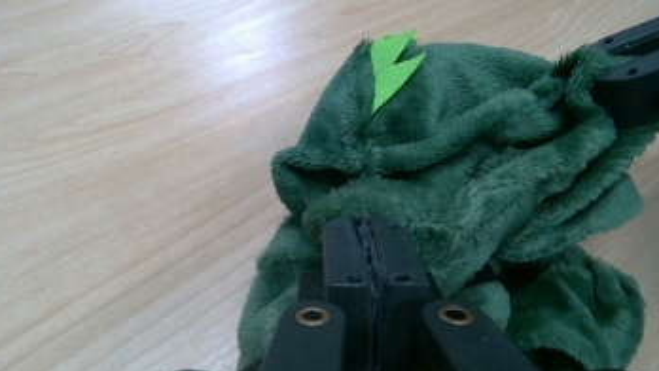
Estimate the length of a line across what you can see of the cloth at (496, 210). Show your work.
Actual size ≈ 12.8 cm
Opposite edges: (281, 198), (628, 218)
Apparent size = √((628 − 281)² + (218 − 198)²) = 348 px
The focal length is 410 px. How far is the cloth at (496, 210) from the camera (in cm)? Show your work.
Depth = focal length × actual size / apparent size = 410 × 12.8 / 348 = 15.1 cm
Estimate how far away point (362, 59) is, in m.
0.16
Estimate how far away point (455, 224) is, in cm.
11.2
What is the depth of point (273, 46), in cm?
28.5
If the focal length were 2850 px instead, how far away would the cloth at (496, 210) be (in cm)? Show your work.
Depth = focal length × actual size / apparent size = 2850 × 12.8 / 348 = 104.8 cm
